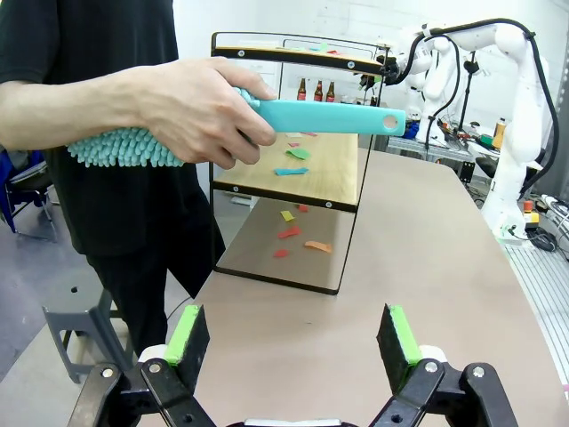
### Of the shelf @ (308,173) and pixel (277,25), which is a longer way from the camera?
Comparing how far the shelf @ (308,173) and pixel (277,25) are from the camera, the farther is pixel (277,25).

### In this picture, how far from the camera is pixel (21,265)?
From the lens, pixel (21,265) is about 153.2cm away.

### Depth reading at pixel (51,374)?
The camera is separated from pixel (51,374) by 104.0cm.

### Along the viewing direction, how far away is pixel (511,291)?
From the viewpoint of this photo, pixel (511,291) is 52.3cm away.

